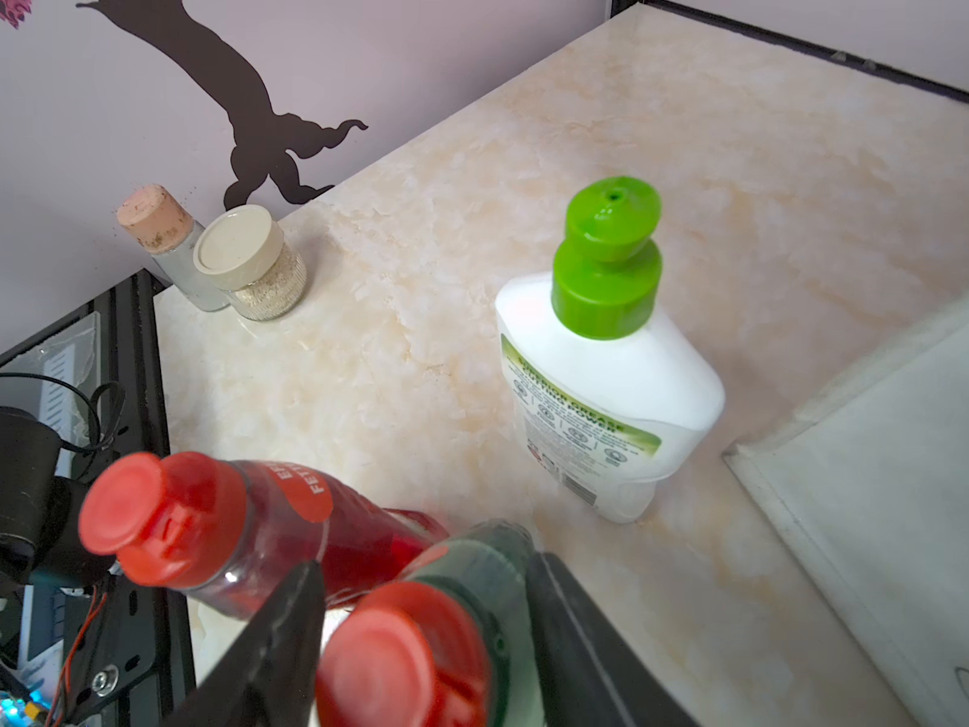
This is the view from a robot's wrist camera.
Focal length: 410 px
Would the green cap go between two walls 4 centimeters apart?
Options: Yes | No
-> Yes
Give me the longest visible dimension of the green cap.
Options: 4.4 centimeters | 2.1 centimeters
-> 4.4 centimeters
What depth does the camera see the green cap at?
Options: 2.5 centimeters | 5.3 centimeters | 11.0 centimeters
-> 11.0 centimeters
